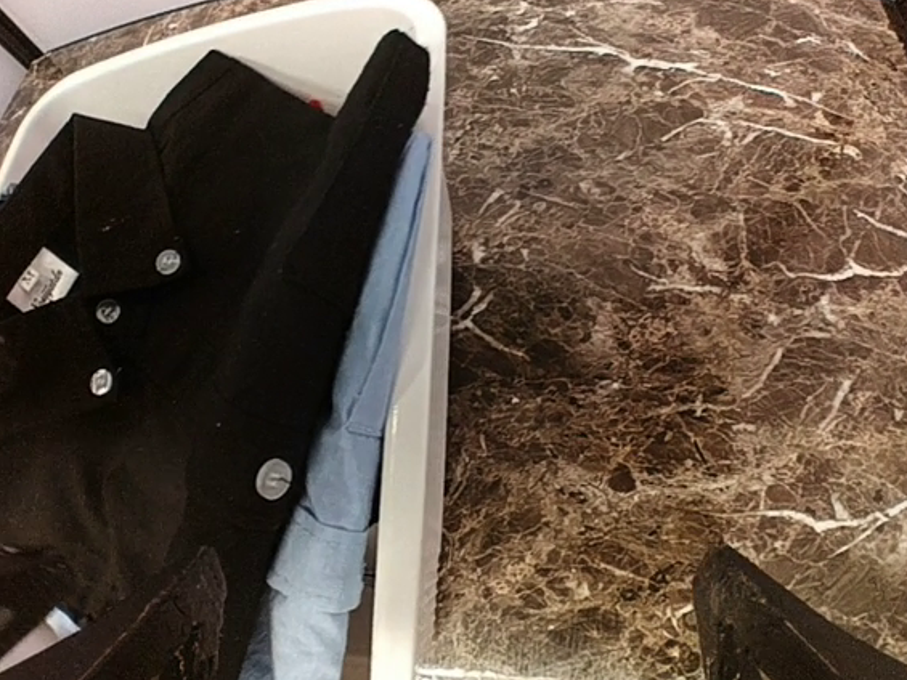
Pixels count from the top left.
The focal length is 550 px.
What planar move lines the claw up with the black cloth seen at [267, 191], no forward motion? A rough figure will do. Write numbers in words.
Left nine centimetres; up three centimetres.

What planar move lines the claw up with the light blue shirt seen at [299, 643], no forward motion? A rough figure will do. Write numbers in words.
Left five centimetres; down seven centimetres.

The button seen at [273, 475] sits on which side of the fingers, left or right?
Left.

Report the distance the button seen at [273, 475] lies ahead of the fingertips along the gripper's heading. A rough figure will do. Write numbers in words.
Five centimetres.

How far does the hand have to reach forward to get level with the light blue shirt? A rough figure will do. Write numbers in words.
Two centimetres.

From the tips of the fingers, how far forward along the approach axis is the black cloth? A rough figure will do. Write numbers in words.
Eighteen centimetres.

